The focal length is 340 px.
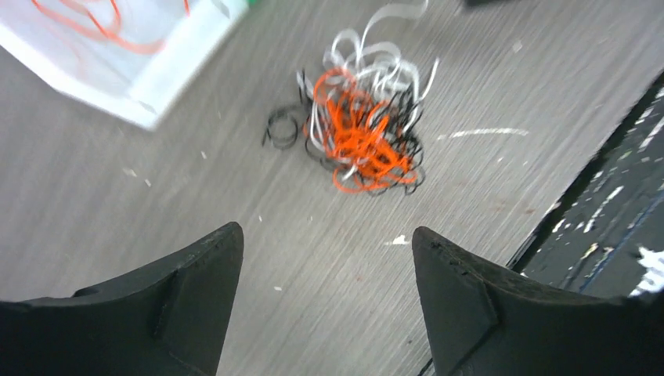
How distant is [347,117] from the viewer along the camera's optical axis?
0.804 ft

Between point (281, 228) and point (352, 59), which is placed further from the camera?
point (281, 228)

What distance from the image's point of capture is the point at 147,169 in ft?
0.958

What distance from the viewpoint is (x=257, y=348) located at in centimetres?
33.0

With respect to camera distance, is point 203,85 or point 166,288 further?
point 203,85

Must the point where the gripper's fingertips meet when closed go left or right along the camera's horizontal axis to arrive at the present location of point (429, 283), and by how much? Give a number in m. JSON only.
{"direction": "right", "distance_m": 0.038}

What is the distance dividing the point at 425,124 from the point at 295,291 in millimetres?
192

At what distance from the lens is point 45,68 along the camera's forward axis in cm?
20.1

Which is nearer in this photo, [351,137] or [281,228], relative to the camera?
[351,137]

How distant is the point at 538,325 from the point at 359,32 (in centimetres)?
26.3

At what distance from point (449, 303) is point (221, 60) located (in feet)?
0.842

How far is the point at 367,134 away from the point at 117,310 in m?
0.190

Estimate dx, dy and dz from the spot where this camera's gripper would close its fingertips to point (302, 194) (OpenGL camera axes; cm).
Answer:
(-2.3, 1.4, -15.0)

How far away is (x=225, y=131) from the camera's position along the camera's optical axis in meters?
0.287

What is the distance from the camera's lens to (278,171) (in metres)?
0.295

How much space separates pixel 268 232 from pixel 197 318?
0.208 metres

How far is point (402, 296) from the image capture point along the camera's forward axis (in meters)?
0.322

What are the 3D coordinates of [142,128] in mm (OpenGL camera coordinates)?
(-161, 52, -285)

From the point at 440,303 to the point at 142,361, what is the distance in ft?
0.277

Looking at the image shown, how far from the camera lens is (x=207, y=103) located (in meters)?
0.282

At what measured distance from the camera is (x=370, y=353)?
1.097ft

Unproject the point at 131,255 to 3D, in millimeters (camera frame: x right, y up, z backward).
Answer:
(-183, -60, -308)

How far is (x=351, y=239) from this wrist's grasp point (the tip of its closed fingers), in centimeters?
16.3

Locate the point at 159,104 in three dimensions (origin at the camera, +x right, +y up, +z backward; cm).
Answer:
(-12.8, 6.3, -24.9)

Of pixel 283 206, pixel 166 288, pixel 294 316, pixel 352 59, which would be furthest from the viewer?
pixel 294 316

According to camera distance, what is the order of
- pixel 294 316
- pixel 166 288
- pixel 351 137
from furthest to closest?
pixel 294 316 > pixel 351 137 > pixel 166 288

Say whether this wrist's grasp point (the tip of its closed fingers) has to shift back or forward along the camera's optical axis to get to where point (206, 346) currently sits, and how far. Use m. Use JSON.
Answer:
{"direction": "back", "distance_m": 0.044}
